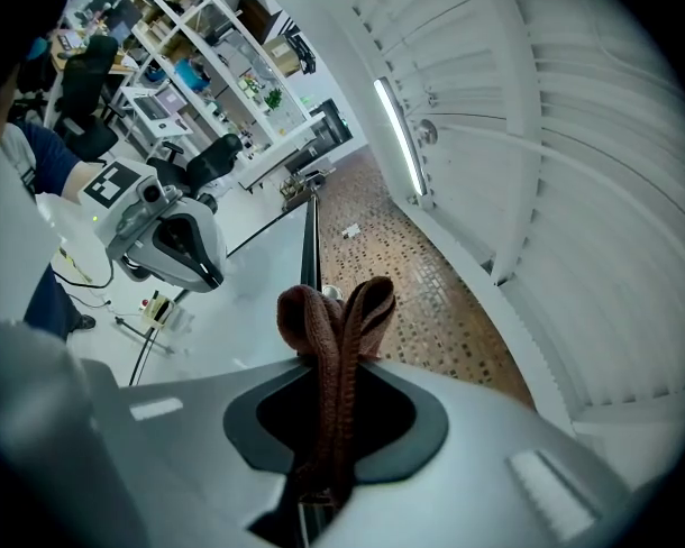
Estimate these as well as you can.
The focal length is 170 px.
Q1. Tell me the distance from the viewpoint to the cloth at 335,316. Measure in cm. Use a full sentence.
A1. The cloth at 335,316 is at a depth of 10.3 cm.

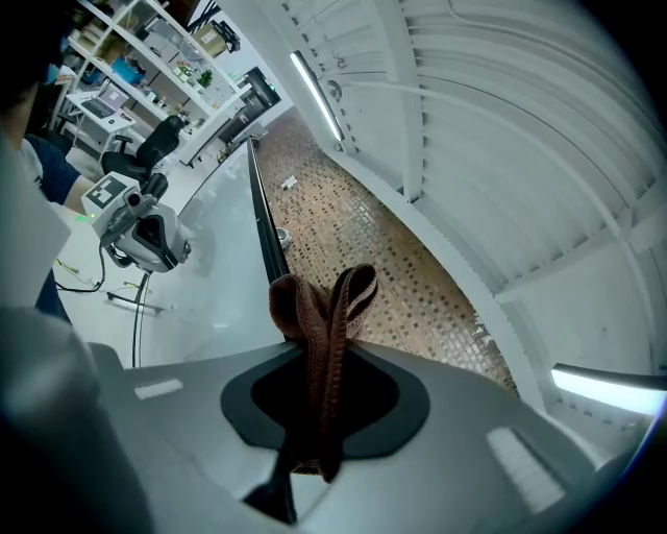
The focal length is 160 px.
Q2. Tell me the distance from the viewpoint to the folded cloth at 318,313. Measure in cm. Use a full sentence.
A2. The folded cloth at 318,313 is at a depth of 9.8 cm.

